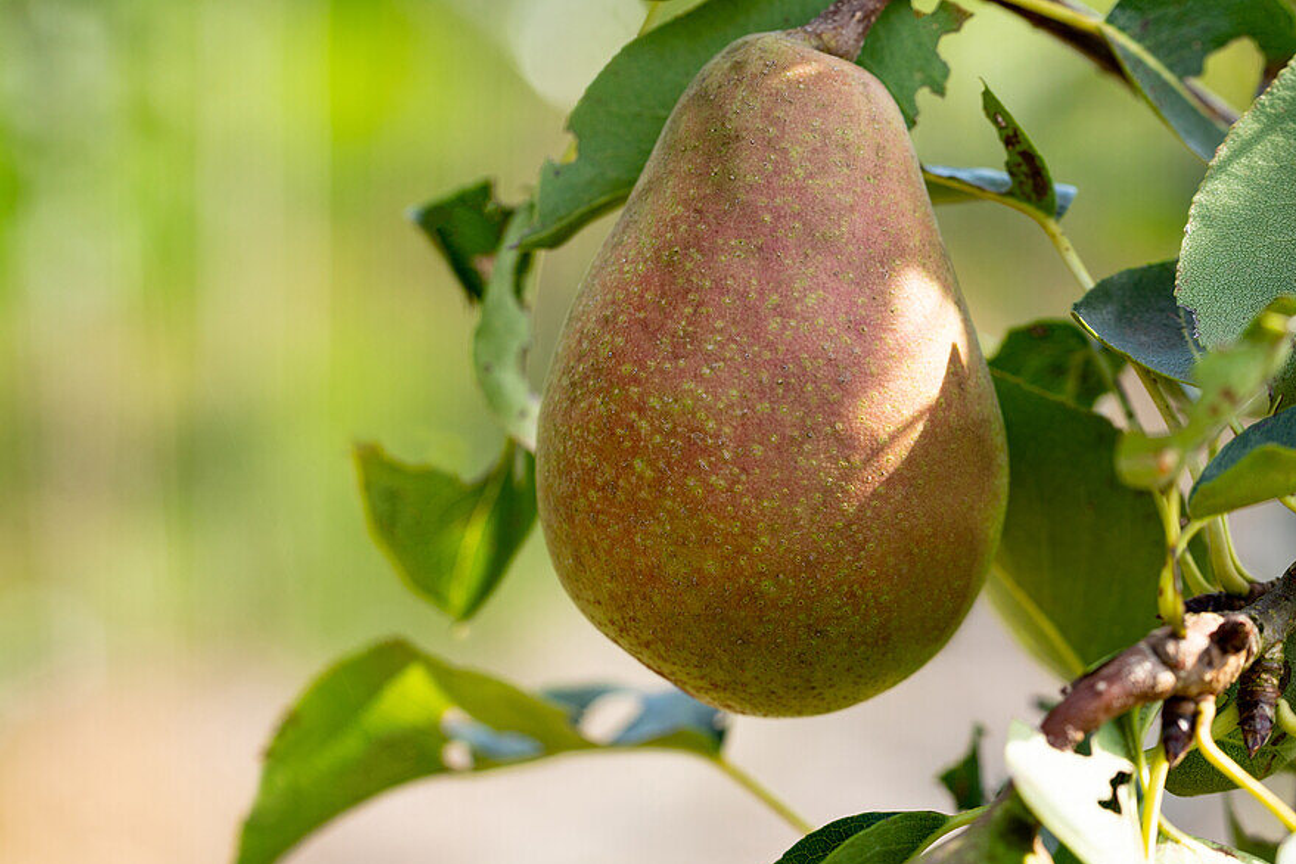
Estimate the ripe pear seen at (776, 398)'s real width, not how big it looks in the image. [millimetres] Just the number.
Answer:
63
The green leaf seen at (680, 58) or the yellow-green stem seen at (1262, 792): which one is farther away from the camera?
Answer:
green leaf
Kindly provide the distance between the green leaf seen at (680, 58) and the yellow-green stem seen at (1262, 792). [millimetres] Just the number.
Answer:
156
The ripe pear seen at (776, 398): how long? [millimetres] Just the number.
Answer:
95
